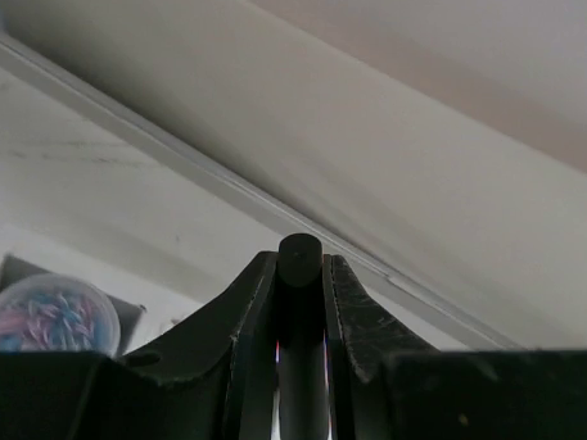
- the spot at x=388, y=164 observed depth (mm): 467
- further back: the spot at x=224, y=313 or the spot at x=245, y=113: spot at x=245, y=113
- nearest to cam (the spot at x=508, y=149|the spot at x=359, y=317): spot at x=359, y=317
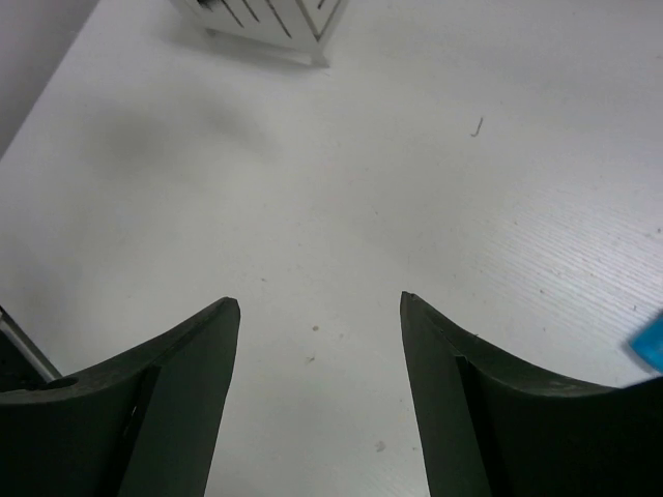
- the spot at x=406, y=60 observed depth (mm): 385
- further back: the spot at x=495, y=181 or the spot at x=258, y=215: spot at x=258, y=215
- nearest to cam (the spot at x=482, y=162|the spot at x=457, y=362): spot at x=457, y=362
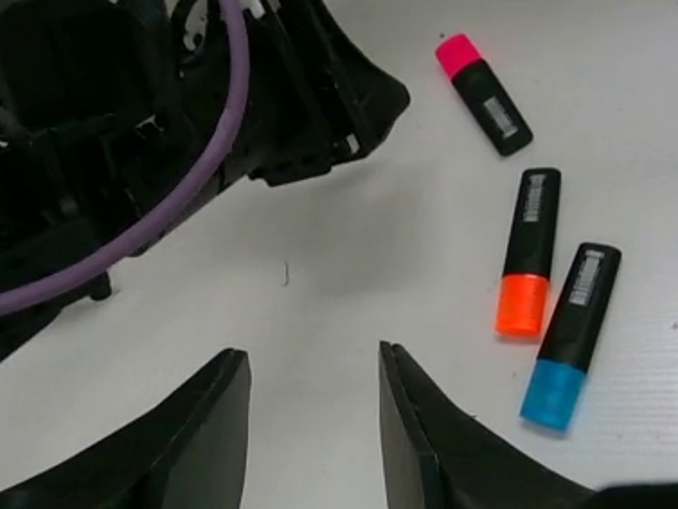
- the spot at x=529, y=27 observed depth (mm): 495
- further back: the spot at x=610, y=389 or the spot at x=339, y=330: spot at x=339, y=330
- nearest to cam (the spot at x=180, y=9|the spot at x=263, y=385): spot at x=180, y=9
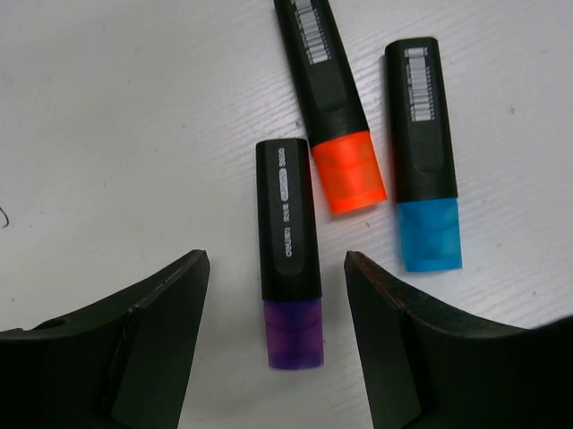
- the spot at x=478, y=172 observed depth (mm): 166
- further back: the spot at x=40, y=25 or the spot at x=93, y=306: spot at x=40, y=25
